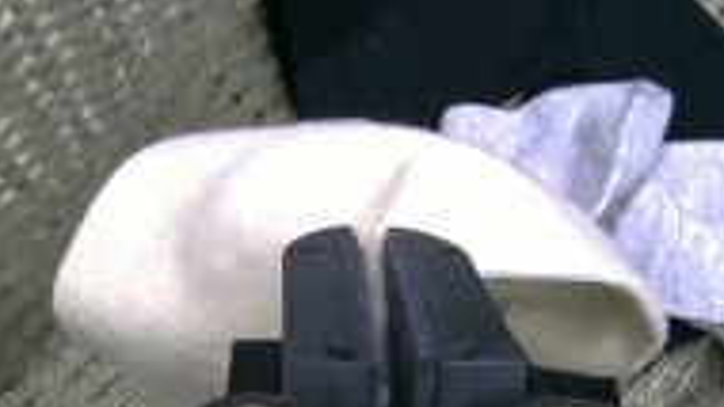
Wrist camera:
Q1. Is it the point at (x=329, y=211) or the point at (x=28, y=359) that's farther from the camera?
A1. the point at (x=28, y=359)

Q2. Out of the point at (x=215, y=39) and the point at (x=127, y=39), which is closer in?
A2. the point at (x=127, y=39)

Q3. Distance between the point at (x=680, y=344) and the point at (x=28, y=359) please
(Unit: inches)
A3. 8.6 in

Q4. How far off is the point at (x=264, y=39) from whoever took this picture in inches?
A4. 12.4 in

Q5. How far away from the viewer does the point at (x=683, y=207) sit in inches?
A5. 10.7 in

